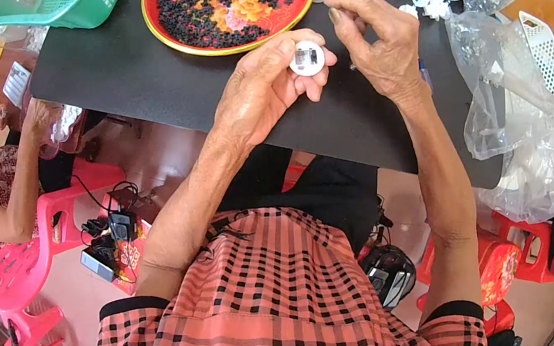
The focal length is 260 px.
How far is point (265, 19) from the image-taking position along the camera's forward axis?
0.28 metres

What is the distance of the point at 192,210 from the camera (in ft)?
0.93

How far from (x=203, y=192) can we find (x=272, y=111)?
11.3 centimetres

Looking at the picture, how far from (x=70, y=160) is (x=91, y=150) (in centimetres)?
42.4

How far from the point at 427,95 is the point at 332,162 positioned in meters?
0.30

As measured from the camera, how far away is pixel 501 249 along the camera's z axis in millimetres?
692

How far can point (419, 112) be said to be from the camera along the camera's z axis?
234mm

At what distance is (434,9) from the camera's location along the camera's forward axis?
10.88 inches

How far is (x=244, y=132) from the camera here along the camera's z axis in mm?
238

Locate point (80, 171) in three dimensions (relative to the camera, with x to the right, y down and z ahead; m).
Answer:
(-0.903, 0.017, 0.947)

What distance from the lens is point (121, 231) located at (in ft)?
2.05

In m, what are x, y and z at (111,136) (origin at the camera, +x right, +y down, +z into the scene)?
(-0.771, -0.155, 1.022)

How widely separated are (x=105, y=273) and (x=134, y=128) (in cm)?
62.2

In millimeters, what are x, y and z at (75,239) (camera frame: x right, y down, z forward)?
(-808, 286, 790)

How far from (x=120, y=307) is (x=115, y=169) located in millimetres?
1032

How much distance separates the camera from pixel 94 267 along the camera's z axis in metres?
0.64

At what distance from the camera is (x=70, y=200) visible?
0.71m
